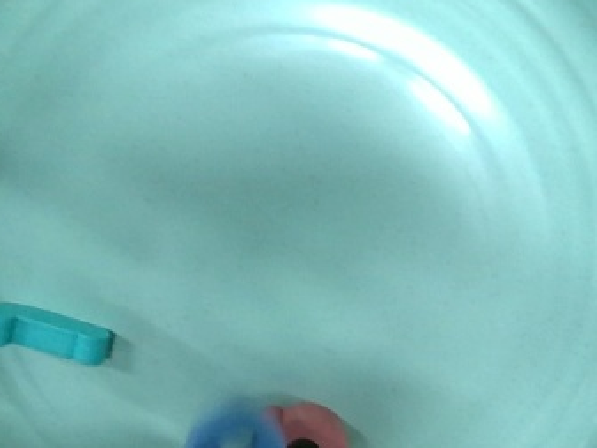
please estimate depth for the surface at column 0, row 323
0.173 m
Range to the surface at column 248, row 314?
0.181 m
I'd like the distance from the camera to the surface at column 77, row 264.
0.178 m
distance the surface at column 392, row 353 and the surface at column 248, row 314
0.039 m
